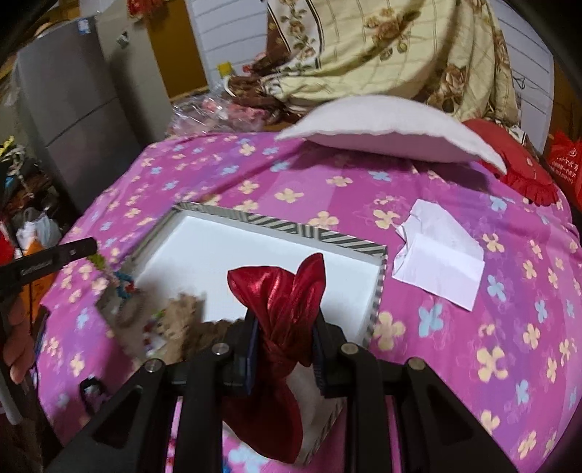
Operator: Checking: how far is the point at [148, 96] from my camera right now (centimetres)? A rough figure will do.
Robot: Approx. 106 cm
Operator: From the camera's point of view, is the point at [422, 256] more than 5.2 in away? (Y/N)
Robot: Y
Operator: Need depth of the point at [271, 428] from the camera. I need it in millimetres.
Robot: Approx. 87 mm
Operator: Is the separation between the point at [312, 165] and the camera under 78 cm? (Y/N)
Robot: Y
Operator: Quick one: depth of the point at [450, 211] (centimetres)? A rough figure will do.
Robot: Approx. 27 cm
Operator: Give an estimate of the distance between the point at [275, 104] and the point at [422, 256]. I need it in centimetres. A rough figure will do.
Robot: Approx. 69 cm
